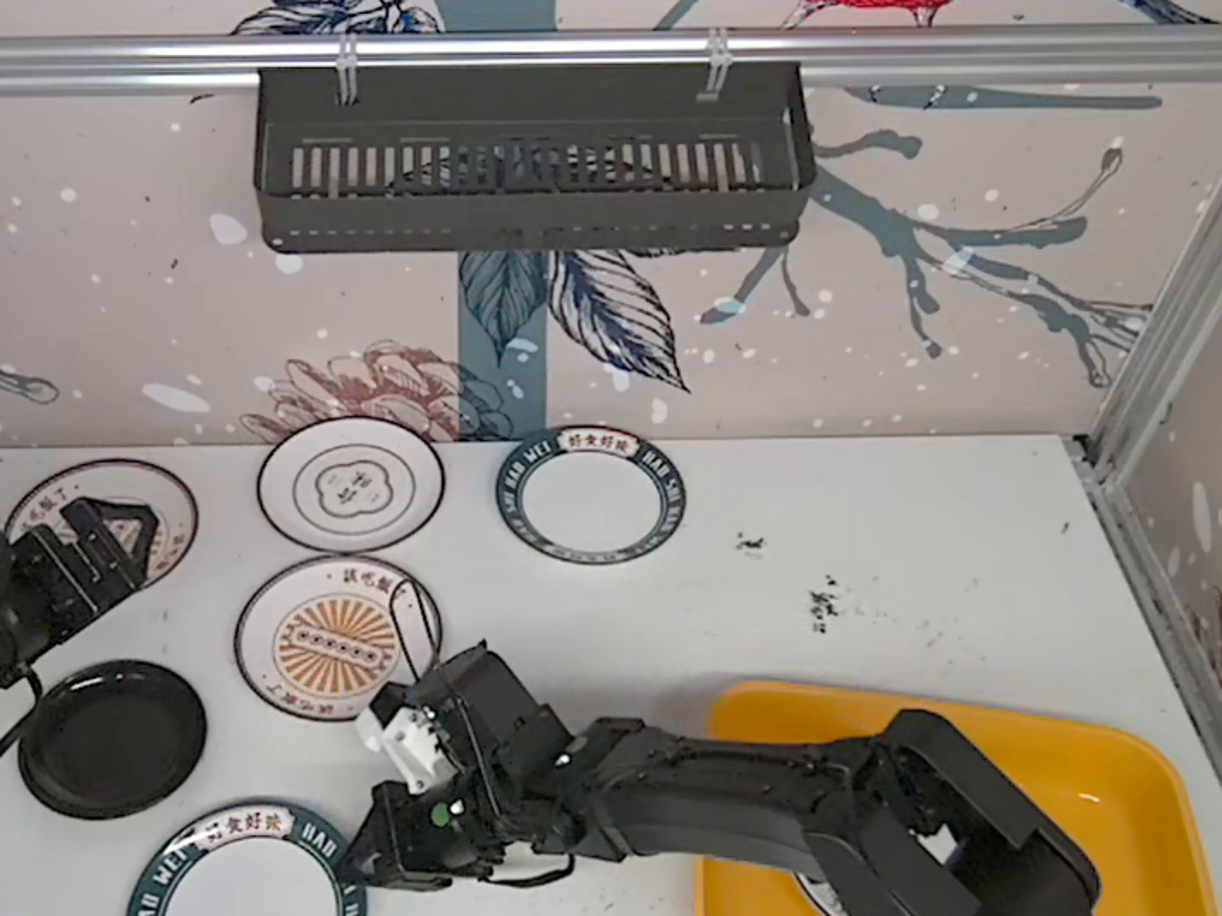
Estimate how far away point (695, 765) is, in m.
0.68
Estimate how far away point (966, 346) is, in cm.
119.0
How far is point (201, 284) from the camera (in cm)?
112.1
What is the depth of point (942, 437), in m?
1.25
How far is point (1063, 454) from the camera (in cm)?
122.9
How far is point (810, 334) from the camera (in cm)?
117.6
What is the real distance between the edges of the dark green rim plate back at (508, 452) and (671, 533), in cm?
17.6
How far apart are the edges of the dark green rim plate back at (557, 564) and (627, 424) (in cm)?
17.9
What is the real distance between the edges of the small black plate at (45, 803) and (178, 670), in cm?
14.8
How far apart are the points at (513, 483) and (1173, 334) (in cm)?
61.9
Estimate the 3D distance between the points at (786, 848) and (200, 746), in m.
0.55
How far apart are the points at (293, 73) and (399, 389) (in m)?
0.36
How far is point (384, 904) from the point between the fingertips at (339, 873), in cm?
4.6
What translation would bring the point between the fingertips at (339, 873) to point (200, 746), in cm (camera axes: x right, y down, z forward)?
-11.9, -8.2, 8.1
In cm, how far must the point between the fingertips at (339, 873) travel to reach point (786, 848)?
42.0
